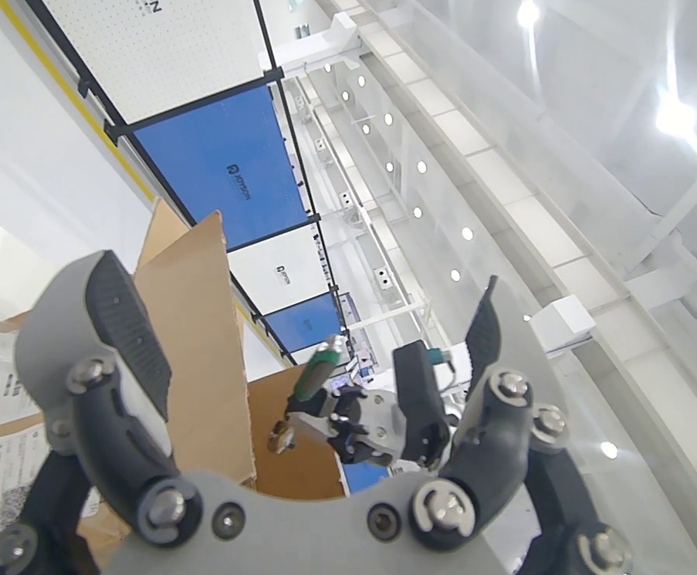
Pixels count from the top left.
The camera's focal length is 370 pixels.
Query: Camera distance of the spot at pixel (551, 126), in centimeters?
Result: 796.8 centimeters
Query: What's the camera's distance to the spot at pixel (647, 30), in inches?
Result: 227.8 inches
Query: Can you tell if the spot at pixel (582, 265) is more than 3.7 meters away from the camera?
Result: yes
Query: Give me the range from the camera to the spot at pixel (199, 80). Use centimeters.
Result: 209.6 centimeters
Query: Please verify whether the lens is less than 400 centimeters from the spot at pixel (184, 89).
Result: yes
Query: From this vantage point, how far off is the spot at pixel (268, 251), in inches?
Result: 144.7 inches
